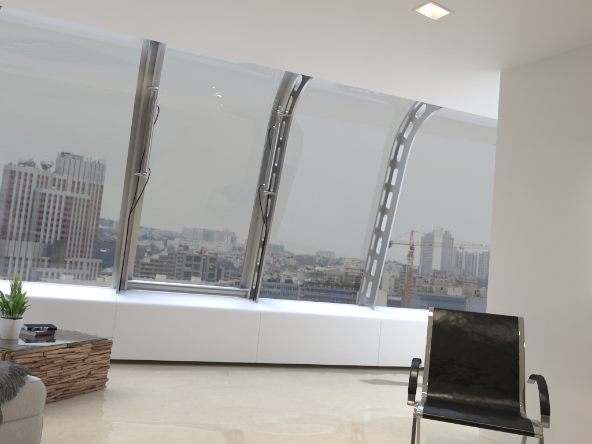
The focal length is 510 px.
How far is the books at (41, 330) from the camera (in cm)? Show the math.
Opposite edges: (21, 329), (56, 329)
Real size: about 28.5 cm
Apparent size = 56 - 21 = 35 px
Depth = focal length * real size / apparent size = 510 * 28.5 / 35 = 415.3 cm
